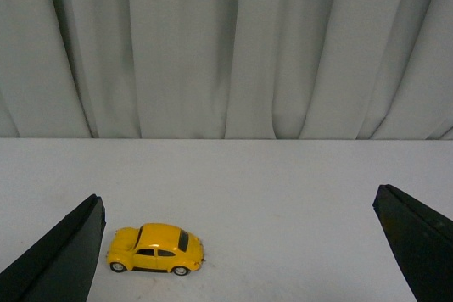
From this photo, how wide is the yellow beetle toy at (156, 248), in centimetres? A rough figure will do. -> ~5 cm
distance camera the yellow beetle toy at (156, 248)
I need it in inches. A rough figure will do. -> ~14 in
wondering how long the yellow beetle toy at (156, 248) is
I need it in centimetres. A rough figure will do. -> ~10 cm
